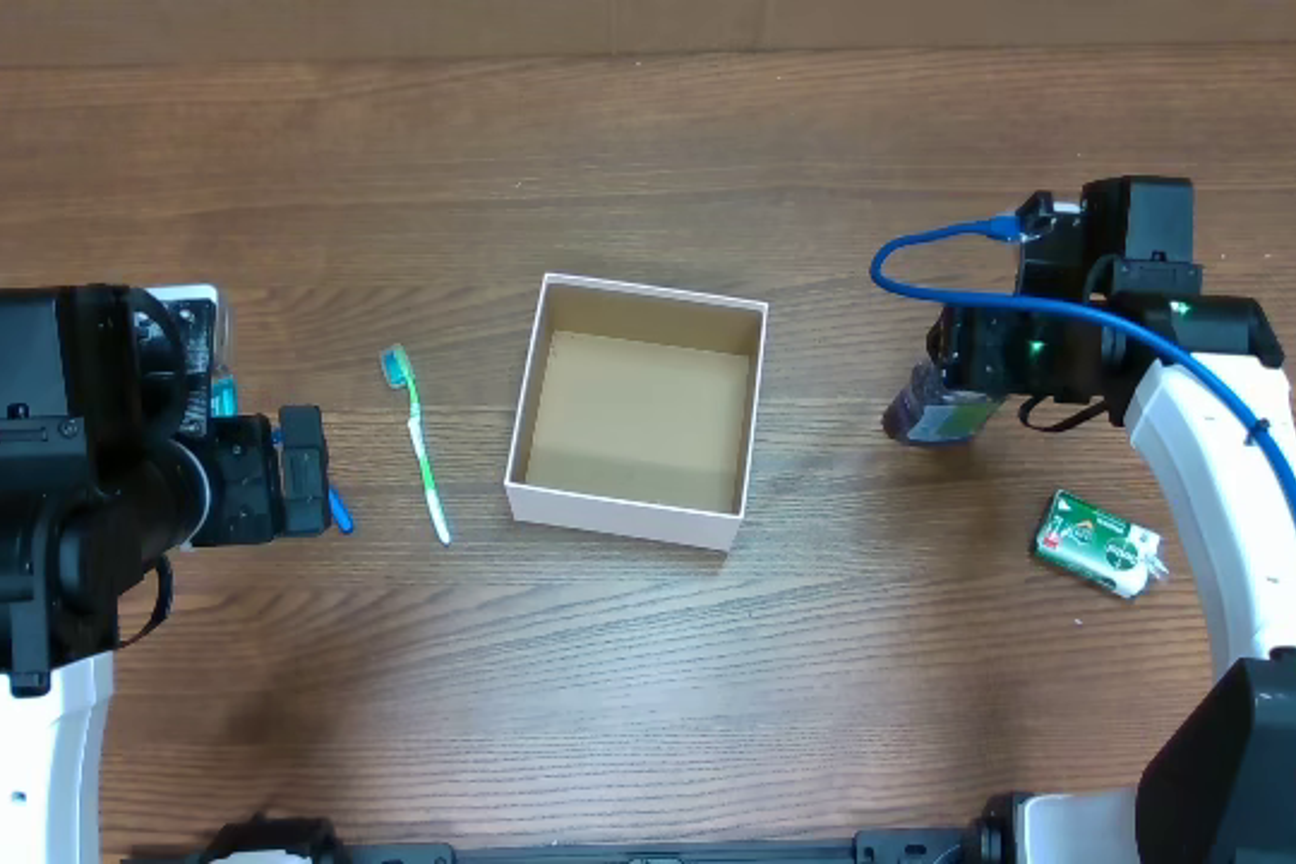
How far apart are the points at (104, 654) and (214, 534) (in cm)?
14.9
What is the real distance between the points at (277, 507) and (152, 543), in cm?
8.4
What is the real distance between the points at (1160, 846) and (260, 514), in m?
0.44
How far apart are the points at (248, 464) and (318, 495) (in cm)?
3.9
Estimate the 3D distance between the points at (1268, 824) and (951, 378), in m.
0.39
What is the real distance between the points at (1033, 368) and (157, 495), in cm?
53.0
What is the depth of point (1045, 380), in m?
0.70
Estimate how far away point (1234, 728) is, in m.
0.42
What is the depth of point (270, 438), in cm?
54.6
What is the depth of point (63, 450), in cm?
41.9
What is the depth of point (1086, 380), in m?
0.66
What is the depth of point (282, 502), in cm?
55.5
